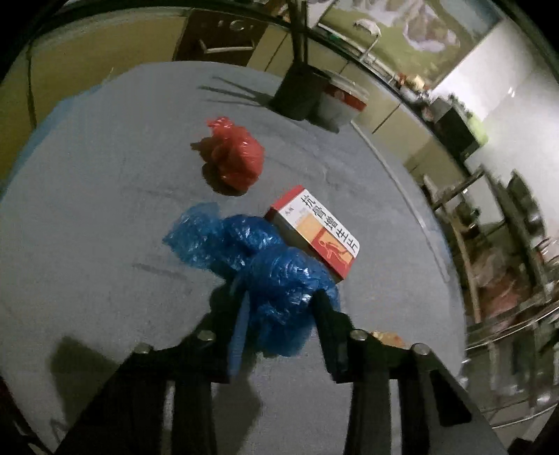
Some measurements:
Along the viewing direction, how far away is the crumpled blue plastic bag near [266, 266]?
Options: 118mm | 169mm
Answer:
118mm
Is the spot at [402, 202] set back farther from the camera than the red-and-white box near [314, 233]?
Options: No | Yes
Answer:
Yes
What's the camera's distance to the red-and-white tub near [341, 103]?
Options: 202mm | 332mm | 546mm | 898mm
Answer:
332mm
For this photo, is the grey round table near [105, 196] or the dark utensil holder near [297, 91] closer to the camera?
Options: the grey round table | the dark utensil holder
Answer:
the grey round table
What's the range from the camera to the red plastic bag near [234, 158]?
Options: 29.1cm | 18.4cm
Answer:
18.4cm
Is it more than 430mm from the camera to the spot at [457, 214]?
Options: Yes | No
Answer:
Yes
